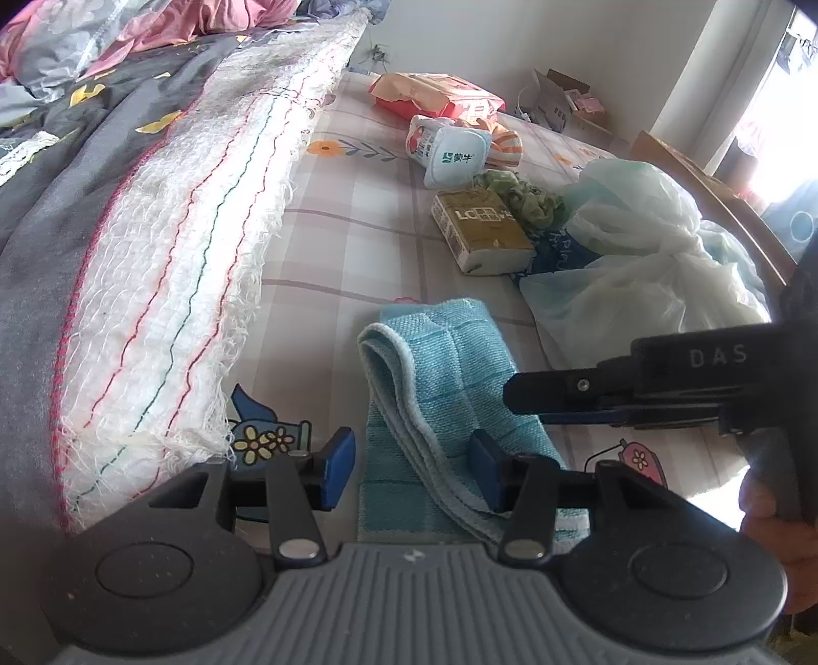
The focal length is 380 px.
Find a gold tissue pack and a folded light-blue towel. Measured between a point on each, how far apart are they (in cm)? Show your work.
Gold tissue pack: at (481, 230), depth: about 25.8 cm
Folded light-blue towel: at (450, 379), depth: about 17.5 cm
Offset in the image plane: about 10.2 cm
Depth offset = 25.8 - 17.5 = 8.3 cm
Straight-line distance = sqrt(offset in the image plane^2 + depth offset^2) = sqrt(10.2^2 + 8.3^2) = 13.2 cm
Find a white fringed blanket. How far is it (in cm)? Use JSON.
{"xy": [195, 266], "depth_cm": 12.4}
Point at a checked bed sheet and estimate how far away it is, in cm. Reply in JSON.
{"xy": [358, 241], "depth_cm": 25.5}
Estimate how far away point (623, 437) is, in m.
0.218
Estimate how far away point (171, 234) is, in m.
0.125
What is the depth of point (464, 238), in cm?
25.4
